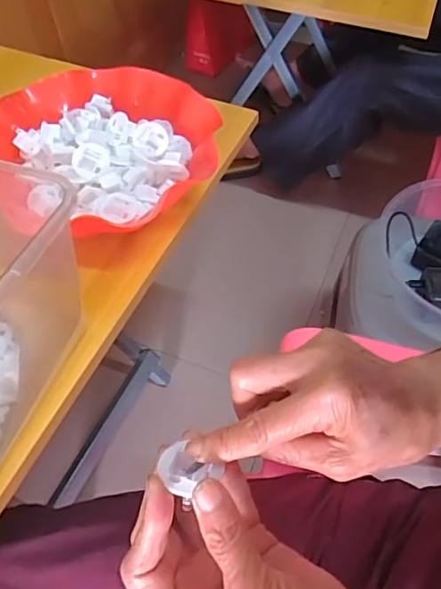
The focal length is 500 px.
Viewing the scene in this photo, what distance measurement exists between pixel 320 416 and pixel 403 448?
5.2cm

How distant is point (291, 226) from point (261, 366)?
93.2 centimetres

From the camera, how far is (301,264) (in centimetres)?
114.5

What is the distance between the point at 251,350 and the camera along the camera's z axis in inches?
41.08

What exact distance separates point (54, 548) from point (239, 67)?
1.321 meters

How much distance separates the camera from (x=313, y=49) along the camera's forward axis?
121.2 centimetres

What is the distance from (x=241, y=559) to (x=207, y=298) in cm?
87.1

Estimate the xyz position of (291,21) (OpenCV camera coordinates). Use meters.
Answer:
(0.134, -0.519, 0.898)

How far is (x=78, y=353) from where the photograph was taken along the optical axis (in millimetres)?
421

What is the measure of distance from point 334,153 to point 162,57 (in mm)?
838

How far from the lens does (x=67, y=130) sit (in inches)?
19.84

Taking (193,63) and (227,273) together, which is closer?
(227,273)

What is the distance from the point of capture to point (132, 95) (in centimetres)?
55.0

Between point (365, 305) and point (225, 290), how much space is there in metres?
0.486

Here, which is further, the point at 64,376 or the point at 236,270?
the point at 236,270

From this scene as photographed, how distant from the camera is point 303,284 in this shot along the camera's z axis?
112.7 cm

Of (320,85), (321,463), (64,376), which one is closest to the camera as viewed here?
(321,463)

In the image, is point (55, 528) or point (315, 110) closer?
point (55, 528)

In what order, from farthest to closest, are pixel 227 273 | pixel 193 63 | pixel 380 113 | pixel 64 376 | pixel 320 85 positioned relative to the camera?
pixel 193 63 → pixel 320 85 → pixel 227 273 → pixel 380 113 → pixel 64 376

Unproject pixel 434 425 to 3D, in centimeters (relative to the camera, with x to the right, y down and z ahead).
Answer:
(11.4, 6.9, 26.4)

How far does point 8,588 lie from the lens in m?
0.455

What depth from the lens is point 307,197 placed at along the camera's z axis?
1.231m

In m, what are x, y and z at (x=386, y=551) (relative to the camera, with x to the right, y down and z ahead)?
(0.126, 0.190, 0.389)
